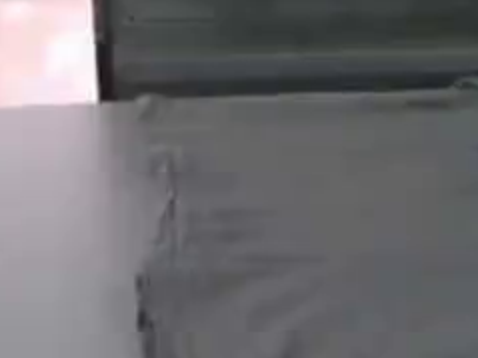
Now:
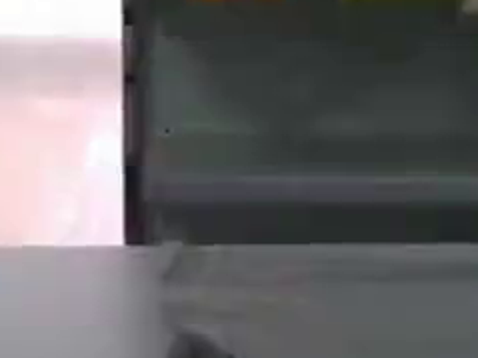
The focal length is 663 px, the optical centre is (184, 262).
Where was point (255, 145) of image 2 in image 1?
[216, 27]
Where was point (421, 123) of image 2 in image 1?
[373, 2]
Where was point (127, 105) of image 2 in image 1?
out of view
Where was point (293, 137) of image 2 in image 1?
[252, 19]
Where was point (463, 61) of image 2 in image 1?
out of view
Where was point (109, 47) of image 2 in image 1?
out of view
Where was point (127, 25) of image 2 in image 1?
out of view
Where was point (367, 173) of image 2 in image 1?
[320, 49]
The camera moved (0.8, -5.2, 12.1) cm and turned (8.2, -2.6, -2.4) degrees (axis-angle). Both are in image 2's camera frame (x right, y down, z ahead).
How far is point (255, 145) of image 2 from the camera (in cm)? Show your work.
Same point in image 1: (216, 27)
Lens distortion: small
With the camera's turn undone = (216, 27) rotated by (-8.2, 2.6, 2.4) degrees = (252, 131)
Disparity in y = 131 − 145 = -14 px
Pixels from centre = 131 − 262 = -131 px
Depth = (focal length × move down − pixels from centre × move ahead) ÷ disparity = (663 × (-5.2) − (-131) × 12.1) ÷ (-14) = (-3447.6 − (-1585.1)) ÷ (-14) = -1862.5 ÷ (-14) = 133.0 cm
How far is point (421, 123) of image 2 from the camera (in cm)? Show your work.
Same point in image 1: (373, 2)
Lens distortion: small
With the camera's turn undone = (373, 2) rotated by (-8.2, 2.6, 2.4) degrees = (406, 112)
Disparity in x = 406 − 421 = -15 px
Pixels from centre = 406 − 184 = 222 px
Depth = (focal length × move right − pixels from centre × move ahead) ÷ disparity = (663 × 0.8 − 222 × 12.1) ÷ (-15) = (530.4 − 2686.2) ÷ (-15) = -2155.8 ÷ (-15) = 143.7 cm
